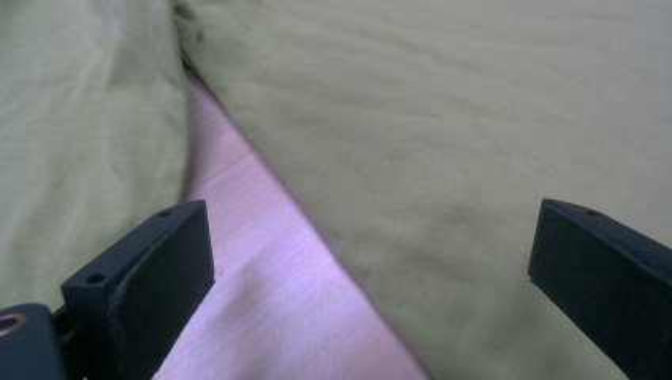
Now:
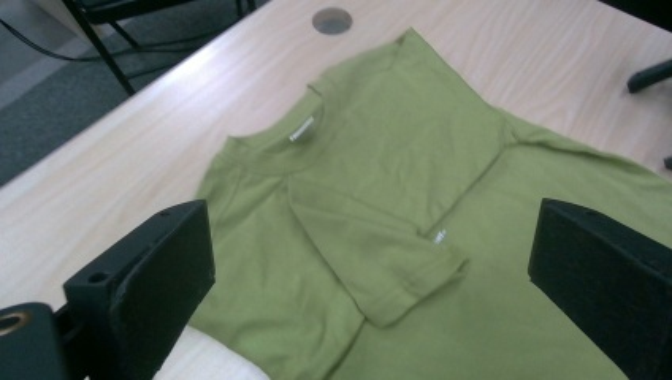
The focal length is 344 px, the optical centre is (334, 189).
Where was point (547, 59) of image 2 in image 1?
out of view
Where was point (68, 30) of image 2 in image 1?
out of view
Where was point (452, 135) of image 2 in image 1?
out of view
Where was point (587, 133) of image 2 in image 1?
out of view
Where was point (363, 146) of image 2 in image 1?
out of view
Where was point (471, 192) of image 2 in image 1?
out of view
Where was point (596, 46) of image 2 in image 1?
out of view
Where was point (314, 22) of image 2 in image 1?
out of view
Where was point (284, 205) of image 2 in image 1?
out of view
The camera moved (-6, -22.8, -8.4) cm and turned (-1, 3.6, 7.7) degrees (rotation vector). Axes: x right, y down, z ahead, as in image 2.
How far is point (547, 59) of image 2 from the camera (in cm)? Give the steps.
Match in image 1: out of view, so can't triangulate
Estimated depth ~ 39.3 cm
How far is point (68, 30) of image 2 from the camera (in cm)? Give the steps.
Match in image 1: out of view, so can't triangulate
Estimated depth ~ 129.0 cm
